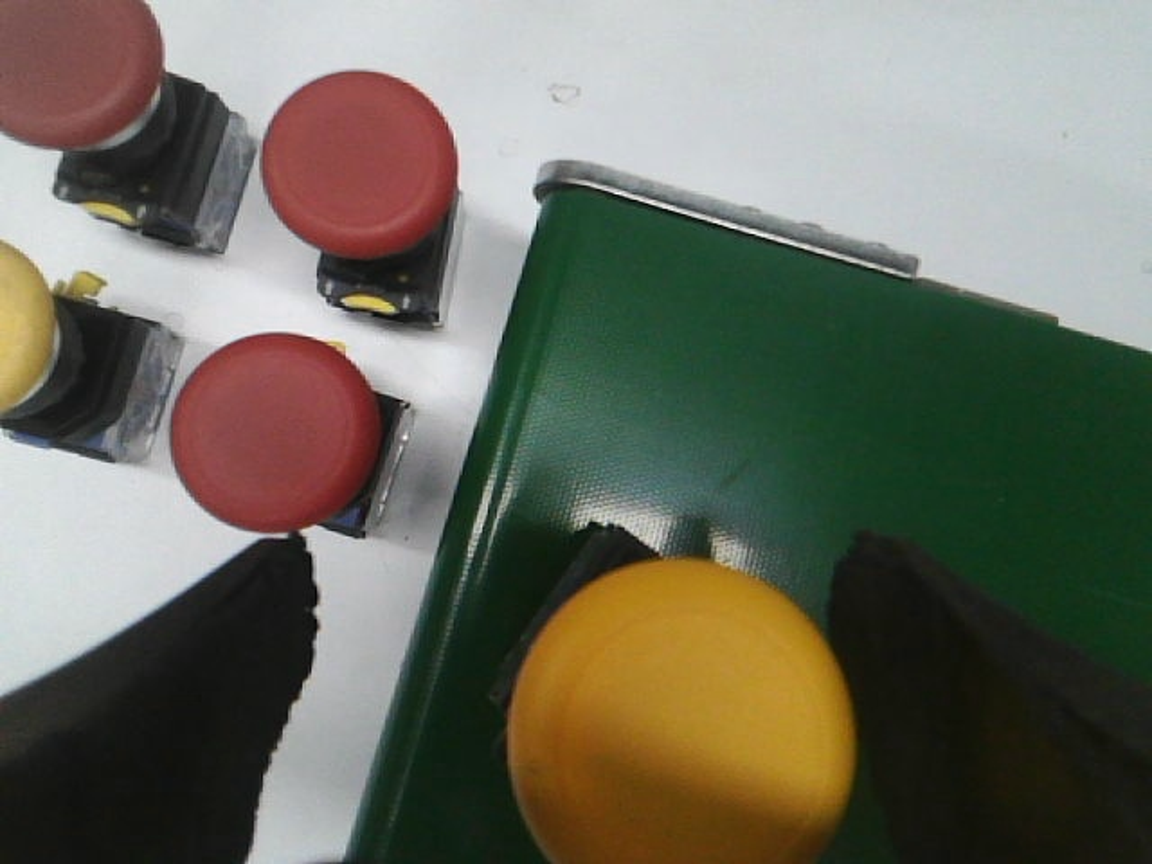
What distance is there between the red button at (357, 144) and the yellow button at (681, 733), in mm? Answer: 129 millimeters
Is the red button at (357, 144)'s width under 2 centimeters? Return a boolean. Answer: False
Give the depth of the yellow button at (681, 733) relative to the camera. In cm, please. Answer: 9 centimeters
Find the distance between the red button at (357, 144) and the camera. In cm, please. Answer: 17 centimeters
